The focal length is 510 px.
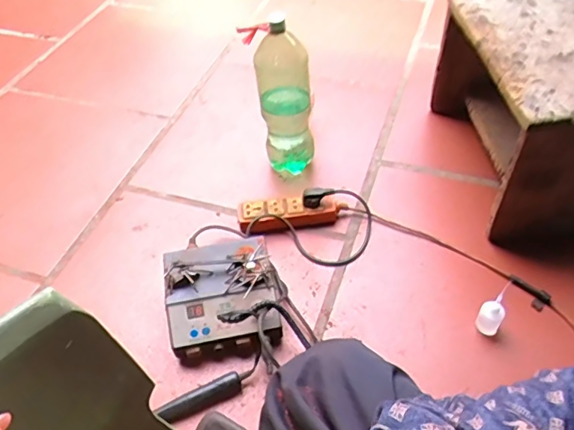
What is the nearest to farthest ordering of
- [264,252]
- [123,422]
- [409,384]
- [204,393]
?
[123,422]
[409,384]
[204,393]
[264,252]

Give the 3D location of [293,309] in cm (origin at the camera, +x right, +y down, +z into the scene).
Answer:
(1.0, 15.5, 84.0)

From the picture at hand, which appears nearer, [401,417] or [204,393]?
[401,417]

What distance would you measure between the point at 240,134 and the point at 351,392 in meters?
0.689

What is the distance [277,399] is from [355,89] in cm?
82.1

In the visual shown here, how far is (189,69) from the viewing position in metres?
1.330

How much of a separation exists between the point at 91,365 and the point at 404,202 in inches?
34.10

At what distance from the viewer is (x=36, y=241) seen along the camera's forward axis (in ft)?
3.233

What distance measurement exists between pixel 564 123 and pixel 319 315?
1.565 feet

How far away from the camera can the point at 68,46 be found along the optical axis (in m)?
1.394

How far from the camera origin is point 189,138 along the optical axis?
1143 millimetres

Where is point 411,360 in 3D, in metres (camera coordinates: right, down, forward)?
(0.193, 0.226, 0.797)

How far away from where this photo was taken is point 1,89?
1.278 m

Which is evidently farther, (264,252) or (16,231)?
(16,231)

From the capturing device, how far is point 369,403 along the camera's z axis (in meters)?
0.530

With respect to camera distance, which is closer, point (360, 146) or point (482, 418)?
point (482, 418)

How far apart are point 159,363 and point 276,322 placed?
19.8 cm

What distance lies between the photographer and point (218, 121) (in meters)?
1.164

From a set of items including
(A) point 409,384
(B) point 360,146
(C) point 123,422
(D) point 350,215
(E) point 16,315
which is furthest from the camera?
(B) point 360,146

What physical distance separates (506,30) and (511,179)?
0.745 feet

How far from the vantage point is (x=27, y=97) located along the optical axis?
1249mm

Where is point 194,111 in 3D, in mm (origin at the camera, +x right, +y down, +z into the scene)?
(-218, -244, 1208)

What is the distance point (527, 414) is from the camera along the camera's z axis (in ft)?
0.990
